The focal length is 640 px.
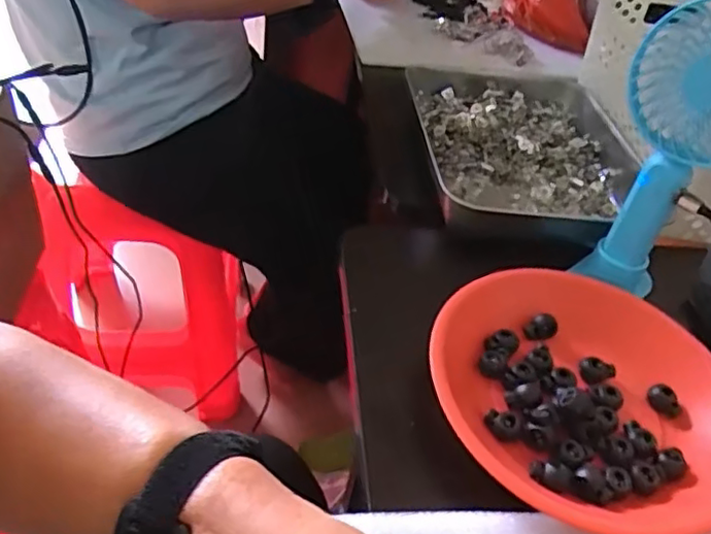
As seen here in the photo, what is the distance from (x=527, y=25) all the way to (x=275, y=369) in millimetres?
782

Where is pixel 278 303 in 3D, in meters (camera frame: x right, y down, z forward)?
(-0.121, 0.057, 1.007)

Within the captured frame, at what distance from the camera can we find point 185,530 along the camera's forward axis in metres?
0.261

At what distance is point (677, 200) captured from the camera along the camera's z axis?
0.427 meters

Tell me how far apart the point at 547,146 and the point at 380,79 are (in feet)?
0.699

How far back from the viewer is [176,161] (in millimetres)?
850

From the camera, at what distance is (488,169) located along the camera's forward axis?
0.597 meters

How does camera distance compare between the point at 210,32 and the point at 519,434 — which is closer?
the point at 519,434

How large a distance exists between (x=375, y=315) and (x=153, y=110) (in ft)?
1.412

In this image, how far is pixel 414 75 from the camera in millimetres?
654

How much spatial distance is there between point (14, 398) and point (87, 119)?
59.1 centimetres

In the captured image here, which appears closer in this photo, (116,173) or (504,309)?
(504,309)

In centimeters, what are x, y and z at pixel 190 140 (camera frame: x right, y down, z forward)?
(-21.9, -16.7, 84.9)

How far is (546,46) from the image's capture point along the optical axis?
806 millimetres

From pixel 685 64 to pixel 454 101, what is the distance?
27.2cm

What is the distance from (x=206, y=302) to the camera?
99.4cm

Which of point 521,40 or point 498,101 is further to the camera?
point 521,40

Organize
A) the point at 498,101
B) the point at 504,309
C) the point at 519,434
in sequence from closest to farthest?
the point at 519,434 → the point at 504,309 → the point at 498,101

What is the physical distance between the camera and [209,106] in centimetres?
85.0

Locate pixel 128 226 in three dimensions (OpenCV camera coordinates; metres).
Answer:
(-0.332, -0.060, 0.938)

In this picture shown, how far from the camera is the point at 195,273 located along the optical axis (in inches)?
37.52

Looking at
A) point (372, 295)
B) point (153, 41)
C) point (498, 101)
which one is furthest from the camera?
point (153, 41)
